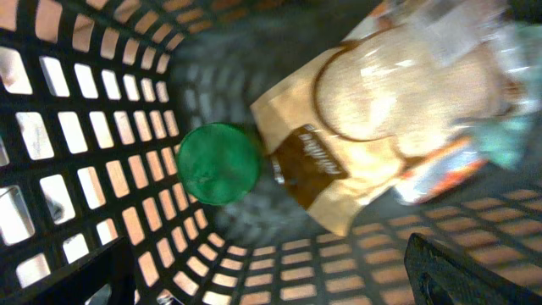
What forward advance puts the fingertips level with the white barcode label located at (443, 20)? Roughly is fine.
About 16 cm.
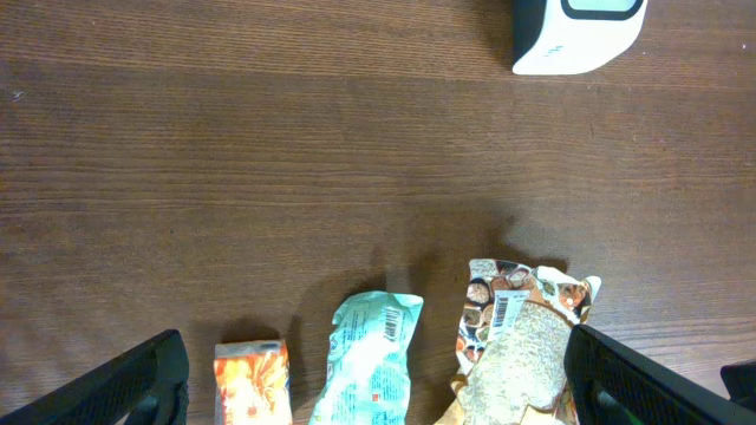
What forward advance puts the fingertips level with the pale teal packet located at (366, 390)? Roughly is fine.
About 13 cm.
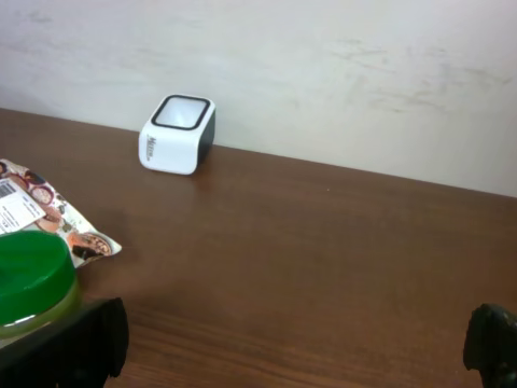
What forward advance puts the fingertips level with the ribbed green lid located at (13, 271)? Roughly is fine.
About 10 cm.
